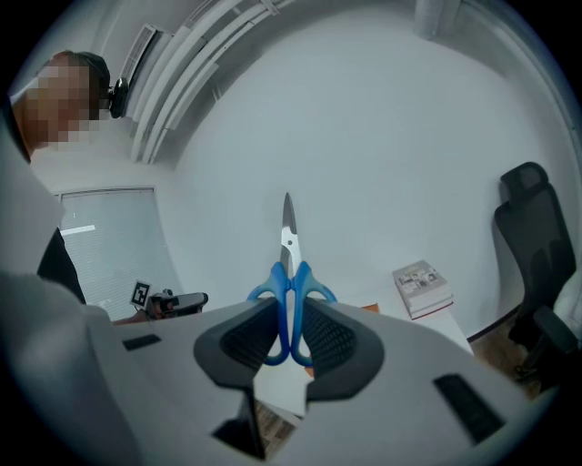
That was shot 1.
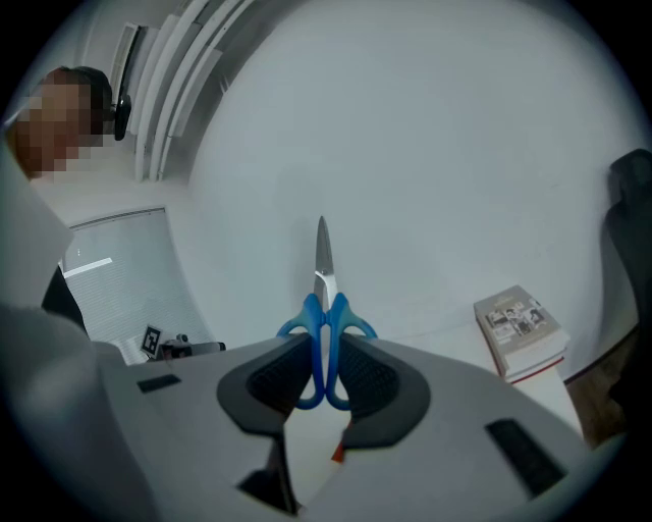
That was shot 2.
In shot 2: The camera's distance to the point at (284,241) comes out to 68.8 cm.
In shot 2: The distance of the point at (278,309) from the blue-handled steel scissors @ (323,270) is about 78.8 cm.
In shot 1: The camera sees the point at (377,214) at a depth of 56.6 cm.
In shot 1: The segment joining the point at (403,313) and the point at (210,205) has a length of 141.1 cm.
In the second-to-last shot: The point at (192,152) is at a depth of 111.5 cm.
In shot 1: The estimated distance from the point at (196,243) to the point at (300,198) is 95.4 cm.
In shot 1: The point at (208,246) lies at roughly 100.0 cm from the camera.
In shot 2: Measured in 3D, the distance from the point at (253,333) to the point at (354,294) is 73.3 cm.
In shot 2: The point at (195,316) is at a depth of 93.1 cm.
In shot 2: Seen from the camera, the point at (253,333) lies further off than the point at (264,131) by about 28.4 cm.
